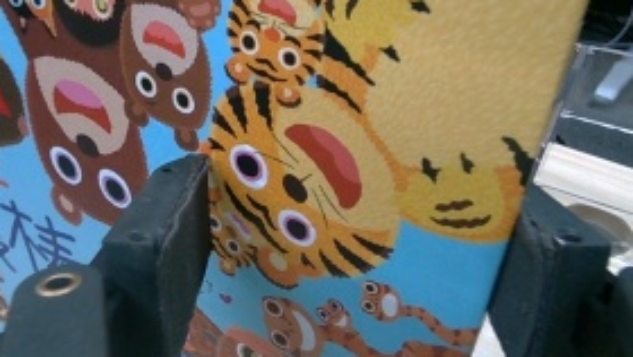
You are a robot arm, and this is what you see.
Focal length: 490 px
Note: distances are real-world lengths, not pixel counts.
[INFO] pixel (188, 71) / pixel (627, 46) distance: 2048 mm
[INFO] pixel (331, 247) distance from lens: 88 mm
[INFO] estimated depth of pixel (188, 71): 84 mm
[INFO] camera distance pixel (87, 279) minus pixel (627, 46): -1689 mm
